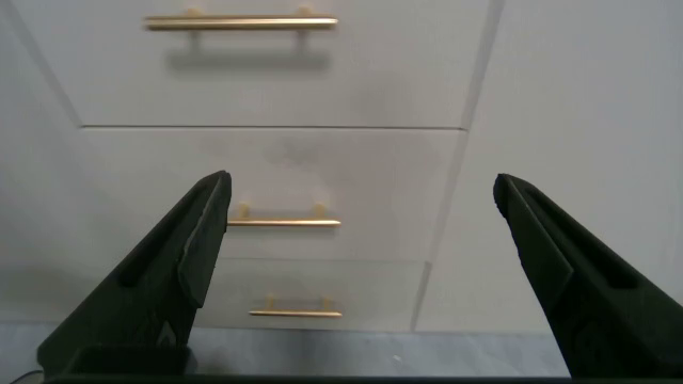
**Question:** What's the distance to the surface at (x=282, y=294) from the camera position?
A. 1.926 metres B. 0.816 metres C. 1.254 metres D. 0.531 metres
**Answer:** D

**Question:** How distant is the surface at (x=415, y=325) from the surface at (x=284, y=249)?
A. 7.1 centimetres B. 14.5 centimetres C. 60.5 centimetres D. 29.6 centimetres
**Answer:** D

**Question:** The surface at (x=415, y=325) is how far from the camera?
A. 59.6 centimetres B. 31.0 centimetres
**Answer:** A

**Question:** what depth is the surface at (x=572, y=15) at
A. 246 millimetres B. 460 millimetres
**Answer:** A

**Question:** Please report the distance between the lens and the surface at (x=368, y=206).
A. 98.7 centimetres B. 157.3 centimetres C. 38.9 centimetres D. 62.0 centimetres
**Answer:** C

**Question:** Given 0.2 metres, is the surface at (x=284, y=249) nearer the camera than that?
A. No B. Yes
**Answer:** A

